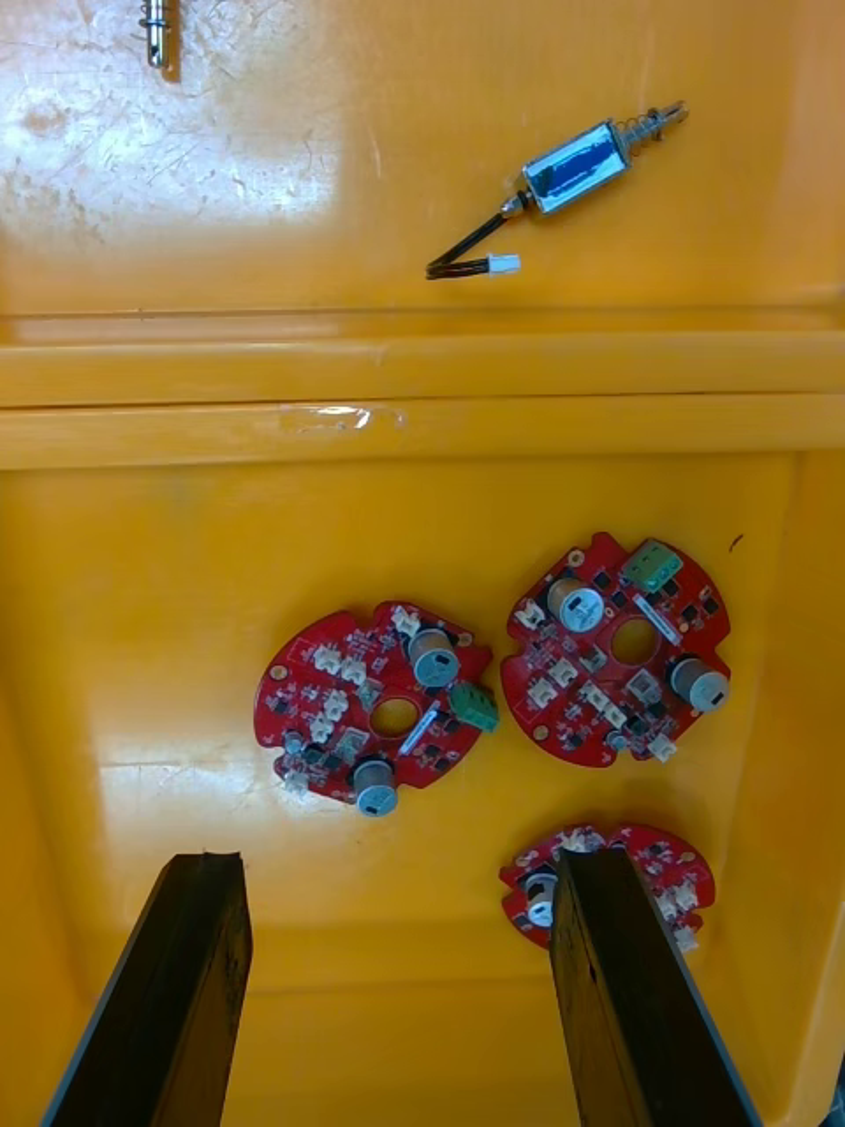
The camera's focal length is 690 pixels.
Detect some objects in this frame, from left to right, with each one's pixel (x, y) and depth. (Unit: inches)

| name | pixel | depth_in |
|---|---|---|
| red circuit board | [315, 699] | 10.2 |
| yellow plastic bin | [367, 302] | 8.9 |
| red circuit board | [567, 691] | 10.4 |
| small metal solenoid | [604, 152] | 7.9 |
| metal pin | [634, 134] | 8.1 |
| red circuit board | [666, 861] | 11.4 |

